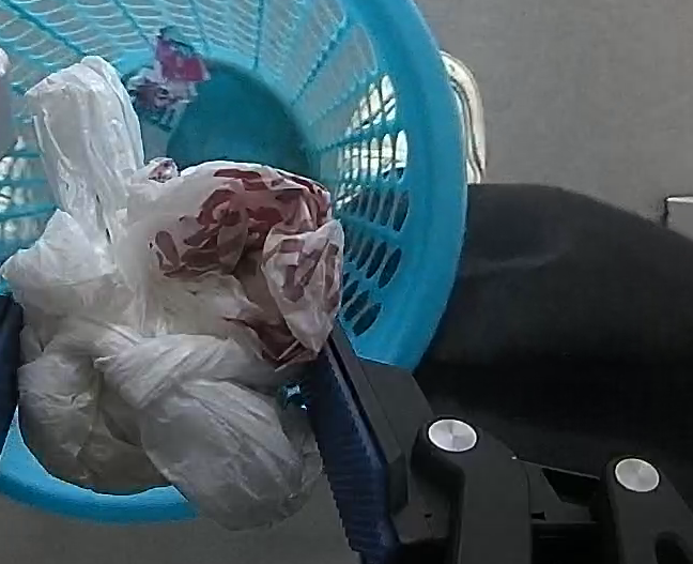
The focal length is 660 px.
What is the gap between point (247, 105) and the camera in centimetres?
46.2

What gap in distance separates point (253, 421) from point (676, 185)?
52.9 centimetres

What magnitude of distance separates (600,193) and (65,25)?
424mm

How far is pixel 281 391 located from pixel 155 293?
0.087ft

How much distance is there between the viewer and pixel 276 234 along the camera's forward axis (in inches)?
4.13

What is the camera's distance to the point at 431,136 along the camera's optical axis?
235mm

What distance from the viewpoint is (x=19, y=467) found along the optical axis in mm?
245

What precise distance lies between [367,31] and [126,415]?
0.614 ft

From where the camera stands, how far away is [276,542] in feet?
1.76

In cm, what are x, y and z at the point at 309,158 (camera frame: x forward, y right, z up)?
(47.0, -2.6, 8.8)

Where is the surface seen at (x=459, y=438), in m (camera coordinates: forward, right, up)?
(0.089, 0.016, -0.022)

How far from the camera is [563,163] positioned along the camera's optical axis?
0.51 metres

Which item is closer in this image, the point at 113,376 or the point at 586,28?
the point at 113,376

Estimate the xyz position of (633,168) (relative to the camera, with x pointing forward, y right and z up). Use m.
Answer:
(0.516, 0.248, 0.081)

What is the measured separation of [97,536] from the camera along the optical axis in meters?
0.52

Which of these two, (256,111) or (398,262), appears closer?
(398,262)

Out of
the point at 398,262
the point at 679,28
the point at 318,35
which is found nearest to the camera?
the point at 398,262

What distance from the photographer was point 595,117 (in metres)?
0.51

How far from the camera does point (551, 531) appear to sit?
80 millimetres

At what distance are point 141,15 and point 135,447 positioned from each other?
12.97 inches

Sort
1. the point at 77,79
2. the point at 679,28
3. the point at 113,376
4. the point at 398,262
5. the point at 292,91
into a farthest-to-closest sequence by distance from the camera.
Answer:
the point at 679,28, the point at 292,91, the point at 398,262, the point at 77,79, the point at 113,376

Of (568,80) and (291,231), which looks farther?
(568,80)

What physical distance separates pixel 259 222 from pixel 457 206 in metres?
0.14
